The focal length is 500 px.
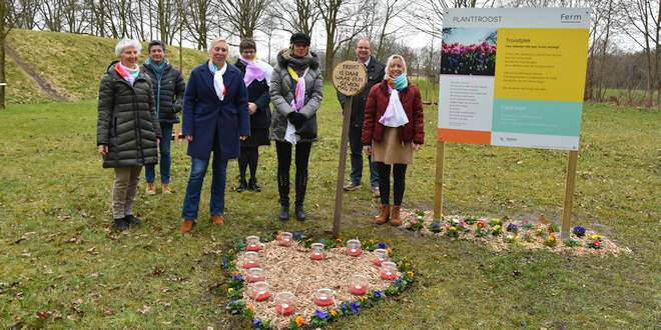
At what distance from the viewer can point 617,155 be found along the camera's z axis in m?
11.3

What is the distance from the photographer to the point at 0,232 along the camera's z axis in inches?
212

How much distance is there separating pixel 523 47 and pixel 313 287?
3.34 meters

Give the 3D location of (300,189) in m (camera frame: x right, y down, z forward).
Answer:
(-0.36, 0.30, 6.04)

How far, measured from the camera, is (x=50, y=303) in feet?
12.6

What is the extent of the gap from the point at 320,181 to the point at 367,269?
148 inches

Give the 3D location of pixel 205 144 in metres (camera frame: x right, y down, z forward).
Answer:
(-1.34, -0.22, 5.36)

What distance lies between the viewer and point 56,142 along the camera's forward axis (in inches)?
450

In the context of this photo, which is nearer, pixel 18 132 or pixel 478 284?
pixel 478 284

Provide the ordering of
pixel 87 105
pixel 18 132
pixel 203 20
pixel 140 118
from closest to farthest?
pixel 140 118
pixel 18 132
pixel 87 105
pixel 203 20

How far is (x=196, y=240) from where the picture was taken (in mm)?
5309

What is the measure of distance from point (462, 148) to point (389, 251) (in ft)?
25.0

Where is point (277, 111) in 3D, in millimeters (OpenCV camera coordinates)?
(-591, -602, 5629)

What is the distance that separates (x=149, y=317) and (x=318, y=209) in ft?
10.6

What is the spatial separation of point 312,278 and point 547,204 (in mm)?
4345

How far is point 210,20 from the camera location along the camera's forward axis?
32562mm

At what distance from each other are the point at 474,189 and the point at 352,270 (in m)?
4.07

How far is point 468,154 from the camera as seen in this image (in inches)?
441

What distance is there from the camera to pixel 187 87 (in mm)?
5344

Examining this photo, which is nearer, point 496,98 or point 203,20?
point 496,98

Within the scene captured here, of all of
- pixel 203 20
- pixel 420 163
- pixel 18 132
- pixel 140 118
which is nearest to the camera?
pixel 140 118

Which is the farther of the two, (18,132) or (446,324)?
(18,132)

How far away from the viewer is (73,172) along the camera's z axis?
8367 millimetres
